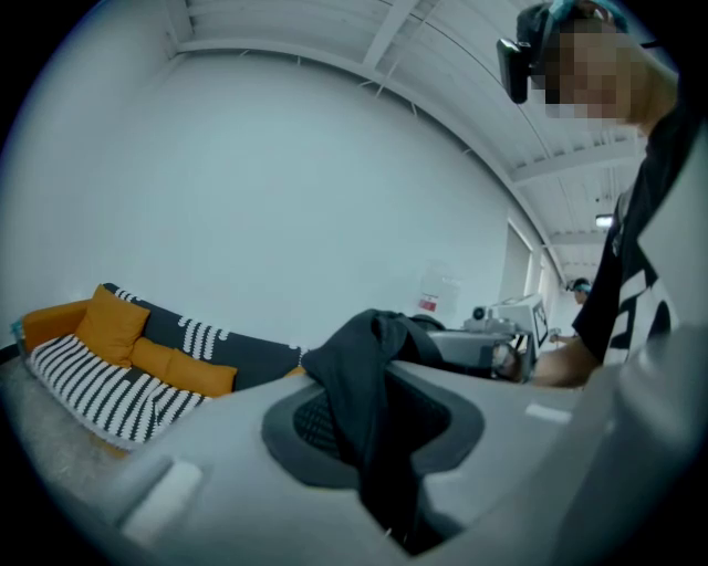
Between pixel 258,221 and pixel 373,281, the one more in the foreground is pixel 258,221.
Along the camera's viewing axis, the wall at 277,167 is 32.7 inches out.
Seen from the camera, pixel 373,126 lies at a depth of 40.0 inches.
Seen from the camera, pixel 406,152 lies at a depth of 44.4 inches.
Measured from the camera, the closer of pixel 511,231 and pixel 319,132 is pixel 319,132.
